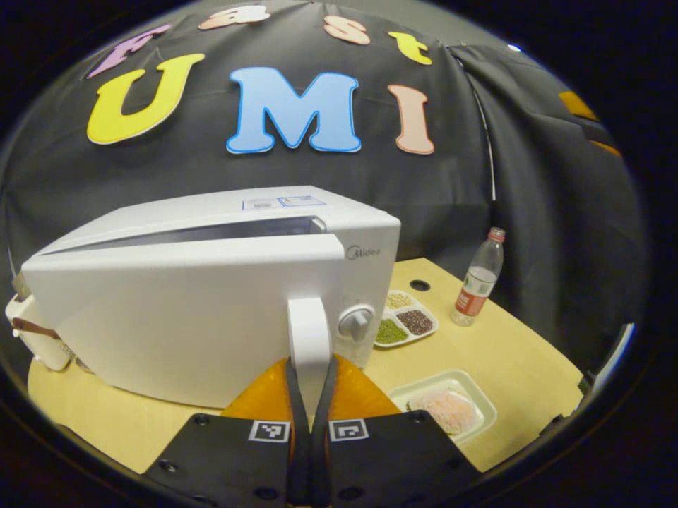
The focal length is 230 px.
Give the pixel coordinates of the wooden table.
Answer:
[529, 353]

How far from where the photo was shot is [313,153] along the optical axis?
528 mm

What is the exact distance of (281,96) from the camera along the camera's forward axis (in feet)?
1.412

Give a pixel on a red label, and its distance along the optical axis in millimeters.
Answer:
(470, 304), 385 millimeters

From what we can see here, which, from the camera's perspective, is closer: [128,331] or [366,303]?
[128,331]

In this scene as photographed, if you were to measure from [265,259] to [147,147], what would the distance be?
0.540m

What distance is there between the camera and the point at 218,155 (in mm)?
432

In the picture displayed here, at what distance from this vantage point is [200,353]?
0.140 metres

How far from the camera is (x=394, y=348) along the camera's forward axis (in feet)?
1.205

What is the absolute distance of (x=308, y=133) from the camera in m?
0.503

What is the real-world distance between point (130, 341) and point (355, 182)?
61.9 centimetres

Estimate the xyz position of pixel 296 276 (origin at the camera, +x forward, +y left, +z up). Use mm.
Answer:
(130, 24, -15)

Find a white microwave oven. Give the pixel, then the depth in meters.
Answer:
[211,296], 0.120 meters

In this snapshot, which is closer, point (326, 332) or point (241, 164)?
point (326, 332)

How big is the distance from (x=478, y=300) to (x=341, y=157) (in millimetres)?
508

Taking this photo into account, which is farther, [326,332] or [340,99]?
[340,99]

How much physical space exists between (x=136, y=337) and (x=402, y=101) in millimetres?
867

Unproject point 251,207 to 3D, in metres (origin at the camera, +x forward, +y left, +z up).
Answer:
(0.201, 0.084, 0.051)

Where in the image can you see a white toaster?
[38,335]

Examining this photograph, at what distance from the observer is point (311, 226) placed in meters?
0.185

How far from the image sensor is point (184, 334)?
12.8 cm
